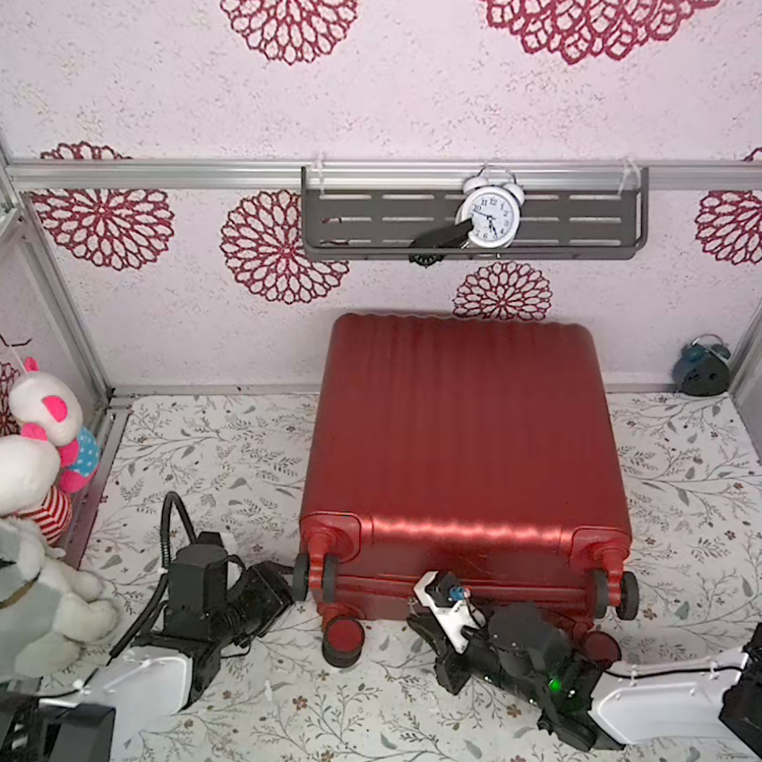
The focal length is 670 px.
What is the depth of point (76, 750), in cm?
44.7
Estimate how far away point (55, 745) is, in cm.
48.1
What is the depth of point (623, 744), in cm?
64.2
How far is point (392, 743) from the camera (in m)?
0.844
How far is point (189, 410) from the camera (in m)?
1.216
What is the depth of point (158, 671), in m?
0.600
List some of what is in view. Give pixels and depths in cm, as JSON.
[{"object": "white pink plush toy", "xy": [47, 408], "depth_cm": 93.5}]
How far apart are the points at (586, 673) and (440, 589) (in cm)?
17.5
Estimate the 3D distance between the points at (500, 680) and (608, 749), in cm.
12.8
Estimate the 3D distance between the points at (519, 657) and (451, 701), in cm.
24.4
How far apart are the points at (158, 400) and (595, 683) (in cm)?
90.7
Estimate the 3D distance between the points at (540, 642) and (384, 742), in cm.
29.8
